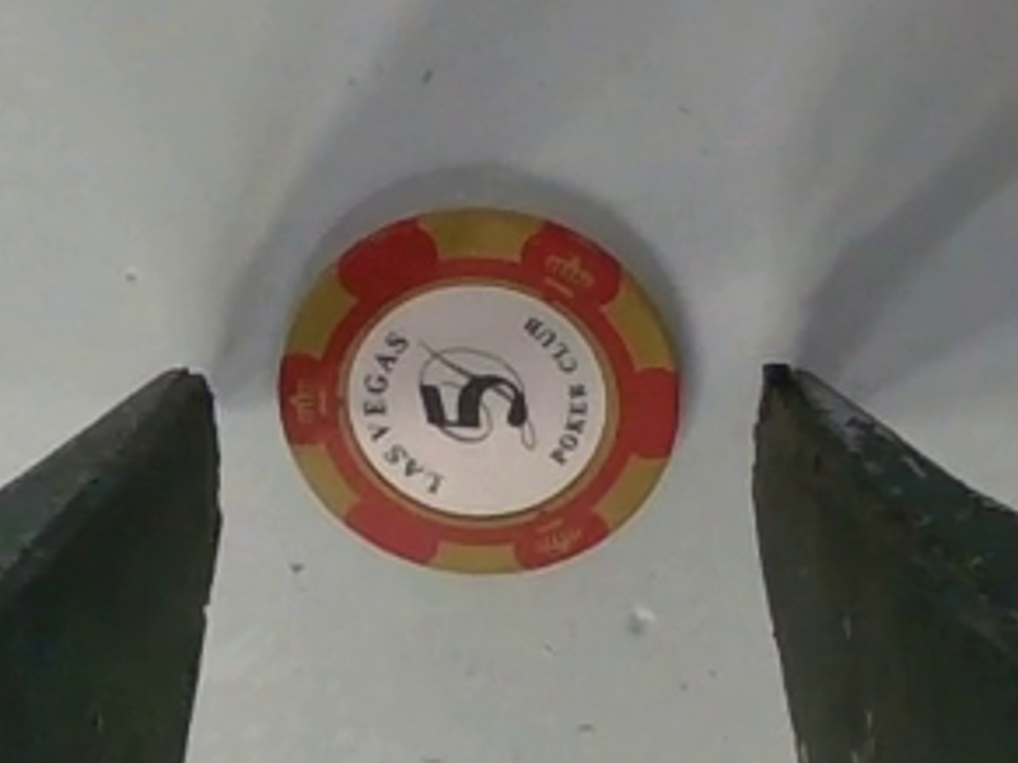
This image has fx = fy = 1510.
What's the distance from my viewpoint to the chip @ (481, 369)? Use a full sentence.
The distance from the camera to the chip @ (481, 369) is 15.1 cm.
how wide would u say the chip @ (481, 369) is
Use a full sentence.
The chip @ (481, 369) is approximately 4.0 cm in width.
